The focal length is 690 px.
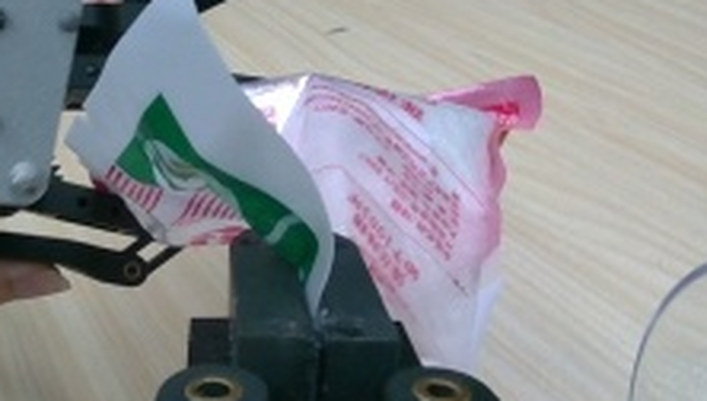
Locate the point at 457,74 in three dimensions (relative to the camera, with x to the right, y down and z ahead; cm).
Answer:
(6.4, -8.1, 47.0)

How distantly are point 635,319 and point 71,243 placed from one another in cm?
24.6

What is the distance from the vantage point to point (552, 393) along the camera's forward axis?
30.2 cm

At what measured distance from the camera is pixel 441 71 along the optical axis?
474 mm

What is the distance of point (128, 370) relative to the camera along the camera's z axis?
0.321m

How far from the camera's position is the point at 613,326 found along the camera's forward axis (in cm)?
32.4

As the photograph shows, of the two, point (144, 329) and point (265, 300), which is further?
point (144, 329)

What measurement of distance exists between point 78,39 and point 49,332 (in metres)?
0.207

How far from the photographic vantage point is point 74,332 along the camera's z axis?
34.0cm

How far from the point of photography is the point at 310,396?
0.080m

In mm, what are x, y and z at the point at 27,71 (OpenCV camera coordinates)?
(-65, -26, 130)

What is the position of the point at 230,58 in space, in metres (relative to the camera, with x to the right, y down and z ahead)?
(-0.092, -0.105, 0.513)

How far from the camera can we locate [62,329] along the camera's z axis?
1.124ft

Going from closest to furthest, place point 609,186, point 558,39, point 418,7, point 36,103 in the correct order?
point 36,103 → point 609,186 → point 558,39 → point 418,7

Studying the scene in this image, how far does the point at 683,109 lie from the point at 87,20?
1.140 feet

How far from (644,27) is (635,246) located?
19.4 cm

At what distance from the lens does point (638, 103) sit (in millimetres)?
432

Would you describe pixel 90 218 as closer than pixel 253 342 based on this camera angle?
No

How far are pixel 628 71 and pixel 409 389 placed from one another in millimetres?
422

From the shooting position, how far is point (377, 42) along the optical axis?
0.507 m

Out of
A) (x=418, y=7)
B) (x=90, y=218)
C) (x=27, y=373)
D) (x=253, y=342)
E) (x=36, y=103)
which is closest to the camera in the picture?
(x=253, y=342)

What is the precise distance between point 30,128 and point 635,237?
1.000ft

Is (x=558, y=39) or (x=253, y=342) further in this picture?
(x=558, y=39)
